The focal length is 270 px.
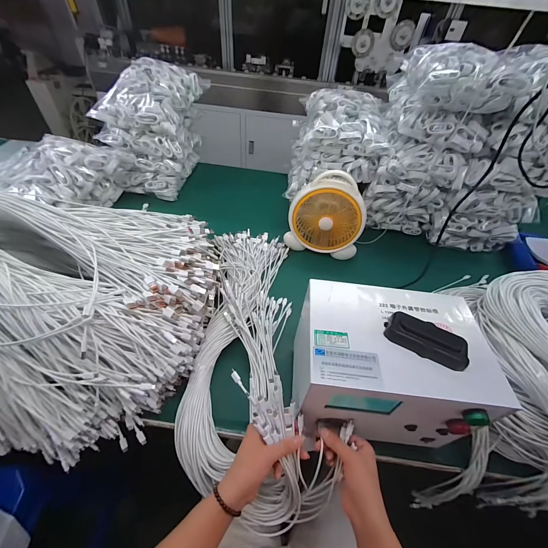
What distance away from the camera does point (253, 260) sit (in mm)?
755

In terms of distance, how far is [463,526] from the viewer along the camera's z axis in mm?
1021

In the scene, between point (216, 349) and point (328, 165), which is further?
point (328, 165)

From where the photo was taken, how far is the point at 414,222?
91.1 cm

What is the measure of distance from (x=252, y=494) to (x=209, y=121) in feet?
7.532

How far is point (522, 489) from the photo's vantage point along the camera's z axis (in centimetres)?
49.1

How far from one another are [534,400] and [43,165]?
1.184m

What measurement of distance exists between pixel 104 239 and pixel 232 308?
0.295m

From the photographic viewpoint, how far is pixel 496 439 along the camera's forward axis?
462 mm

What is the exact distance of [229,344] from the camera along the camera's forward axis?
59.0cm

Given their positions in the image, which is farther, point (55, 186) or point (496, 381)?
point (55, 186)

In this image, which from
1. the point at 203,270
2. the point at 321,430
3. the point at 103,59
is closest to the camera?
the point at 321,430

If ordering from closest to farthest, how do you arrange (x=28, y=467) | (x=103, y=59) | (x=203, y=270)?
(x=203, y=270)
(x=28, y=467)
(x=103, y=59)

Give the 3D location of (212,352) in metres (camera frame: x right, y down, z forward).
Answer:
(-0.127, 0.162, 0.546)

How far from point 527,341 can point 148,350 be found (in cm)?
62.1

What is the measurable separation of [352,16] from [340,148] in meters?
1.576

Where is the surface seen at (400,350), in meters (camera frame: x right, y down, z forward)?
(0.180, 0.109, 0.380)

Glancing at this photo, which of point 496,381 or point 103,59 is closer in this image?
point 496,381

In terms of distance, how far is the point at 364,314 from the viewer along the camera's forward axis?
41.7 centimetres

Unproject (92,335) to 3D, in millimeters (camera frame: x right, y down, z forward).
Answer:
(-294, 101, 430)

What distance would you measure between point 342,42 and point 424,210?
166.2cm

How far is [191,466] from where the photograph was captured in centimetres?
44.7

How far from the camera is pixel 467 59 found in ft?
2.115
